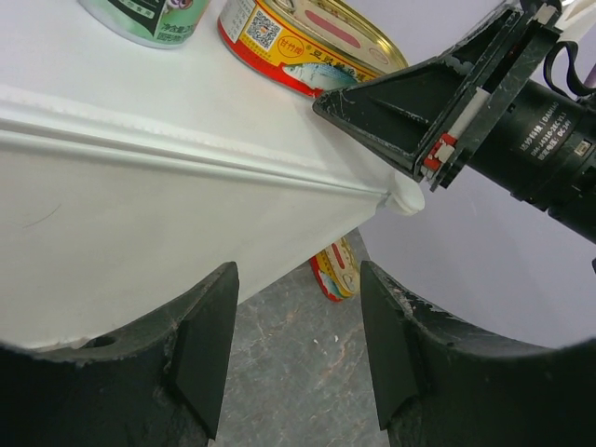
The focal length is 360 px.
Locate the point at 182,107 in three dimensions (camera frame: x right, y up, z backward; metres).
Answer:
(-0.060, 0.057, -0.178)

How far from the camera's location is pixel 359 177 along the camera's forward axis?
25.0 cm

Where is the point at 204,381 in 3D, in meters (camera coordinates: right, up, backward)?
(-0.027, -0.042, -0.097)

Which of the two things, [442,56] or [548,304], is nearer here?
[442,56]

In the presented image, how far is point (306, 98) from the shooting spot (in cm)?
26.3

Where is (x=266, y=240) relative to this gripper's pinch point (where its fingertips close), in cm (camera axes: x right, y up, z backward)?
(-2.5, 0.6, -12.6)

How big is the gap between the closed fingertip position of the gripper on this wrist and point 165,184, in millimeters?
76

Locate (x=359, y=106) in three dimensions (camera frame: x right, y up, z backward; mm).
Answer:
(35, 73, -227)

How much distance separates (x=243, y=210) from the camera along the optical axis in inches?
8.66

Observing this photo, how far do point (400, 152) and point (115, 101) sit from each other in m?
0.148

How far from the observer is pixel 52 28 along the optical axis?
0.154 m

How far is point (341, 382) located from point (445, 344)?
0.542 meters

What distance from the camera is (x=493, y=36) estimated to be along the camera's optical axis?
0.199 metres

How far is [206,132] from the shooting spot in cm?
17.8

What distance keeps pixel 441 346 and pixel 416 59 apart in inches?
28.73

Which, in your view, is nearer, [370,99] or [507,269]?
[370,99]

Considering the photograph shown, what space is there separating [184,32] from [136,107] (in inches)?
2.43

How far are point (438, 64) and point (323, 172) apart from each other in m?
0.091

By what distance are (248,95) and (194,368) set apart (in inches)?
6.85

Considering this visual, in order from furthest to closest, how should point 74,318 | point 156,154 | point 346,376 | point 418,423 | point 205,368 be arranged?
point 346,376 > point 74,318 > point 156,154 > point 205,368 > point 418,423

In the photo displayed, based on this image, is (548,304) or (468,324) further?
(548,304)

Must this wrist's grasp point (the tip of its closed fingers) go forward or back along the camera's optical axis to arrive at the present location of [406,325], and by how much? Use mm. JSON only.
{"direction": "back", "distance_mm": 66}

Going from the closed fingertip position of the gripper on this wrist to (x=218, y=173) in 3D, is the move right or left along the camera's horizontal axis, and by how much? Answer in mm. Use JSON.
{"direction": "left", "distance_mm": 39}

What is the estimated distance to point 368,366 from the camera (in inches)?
24.19

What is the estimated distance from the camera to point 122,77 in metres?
0.164

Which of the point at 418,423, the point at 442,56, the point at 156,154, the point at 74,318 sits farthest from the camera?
the point at 74,318

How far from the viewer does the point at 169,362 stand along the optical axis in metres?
0.074
